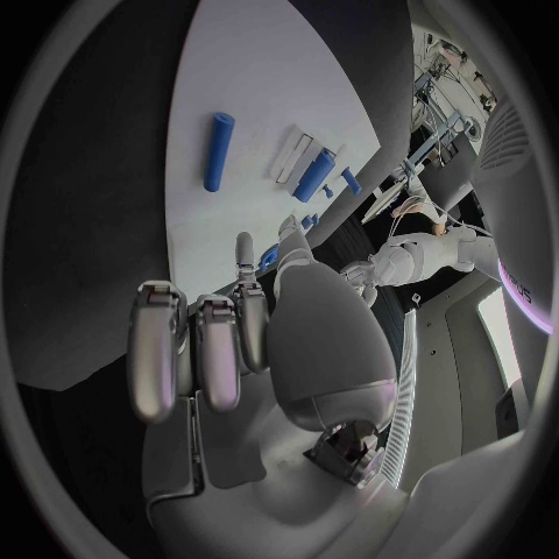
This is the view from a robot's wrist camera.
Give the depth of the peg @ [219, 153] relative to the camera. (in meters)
Approx. 0.093 meters.
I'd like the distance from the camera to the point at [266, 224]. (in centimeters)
Approx. 26.5 centimeters.
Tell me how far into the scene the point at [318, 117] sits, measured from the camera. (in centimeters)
Approx. 13.2 centimeters.
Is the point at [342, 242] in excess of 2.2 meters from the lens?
No.
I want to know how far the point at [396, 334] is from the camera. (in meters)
Approx. 1.745 meters.
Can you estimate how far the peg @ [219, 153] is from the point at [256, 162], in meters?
Approx. 0.060 meters.
